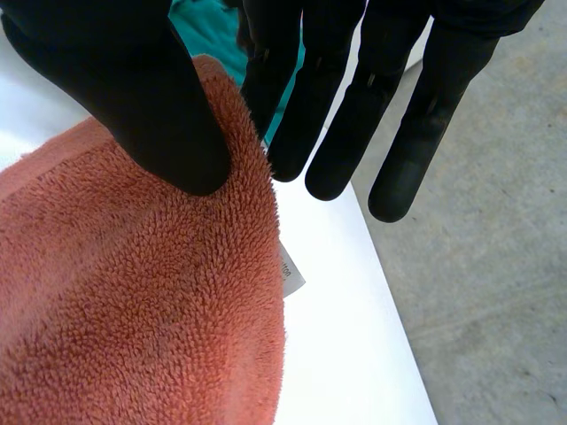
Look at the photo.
the surface at (148,388) distance from lens (cm) ... 8.6
the surface at (184,316) depth estimate (cm) ... 8.9
distance the surface at (183,170) to the surface at (184,316) (cm) ... 3.8
distant one of the surface at (542,61), the surface at (90,95) ... surface at (542,61)
the surface at (411,258) vs the surface at (382,23) closest ... surface at (382,23)
real distance the surface at (382,23) to the surface at (148,388) (cm) ... 12.2
